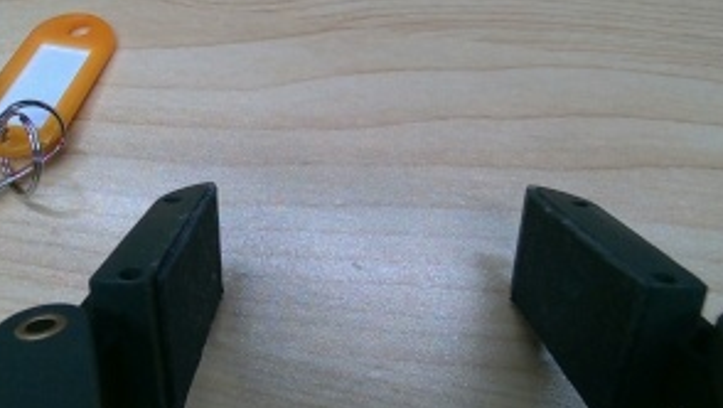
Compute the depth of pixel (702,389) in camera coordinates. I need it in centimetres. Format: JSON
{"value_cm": 6.4}
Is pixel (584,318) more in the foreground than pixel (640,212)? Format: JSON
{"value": true}
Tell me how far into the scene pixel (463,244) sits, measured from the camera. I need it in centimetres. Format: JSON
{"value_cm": 11.5}
